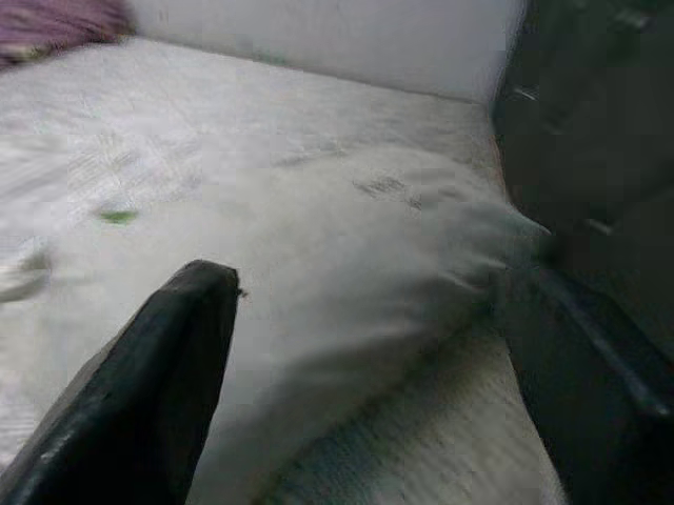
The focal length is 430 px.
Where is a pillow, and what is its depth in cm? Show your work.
Location: (365, 253)
Opposite edges: (192, 199), (360, 404)
Span in pixels = √((360 - 192)² + (404 - 199)²) = 265 px
Real span ≈ 27.7 cm
Distance from the camera = focal length × real span / span in pixels = 430 × 27.7 / 265 = 44.9 cm
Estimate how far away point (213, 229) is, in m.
0.410
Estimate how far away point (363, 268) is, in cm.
41.2
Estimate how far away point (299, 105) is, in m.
1.162
